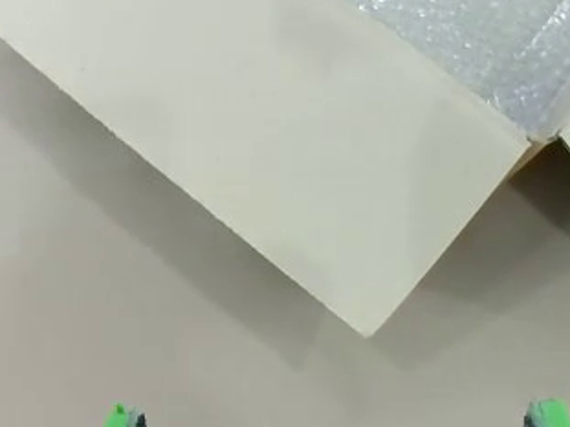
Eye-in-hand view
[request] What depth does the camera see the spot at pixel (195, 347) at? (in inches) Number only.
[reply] 14.8
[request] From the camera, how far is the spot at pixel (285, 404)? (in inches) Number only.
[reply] 14.5
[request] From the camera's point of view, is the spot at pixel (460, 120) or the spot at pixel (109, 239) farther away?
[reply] spot at pixel (109, 239)
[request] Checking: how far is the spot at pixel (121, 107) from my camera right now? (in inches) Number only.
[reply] 13.9
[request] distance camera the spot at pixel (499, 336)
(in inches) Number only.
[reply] 14.7
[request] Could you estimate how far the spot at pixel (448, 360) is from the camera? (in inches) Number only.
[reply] 14.6
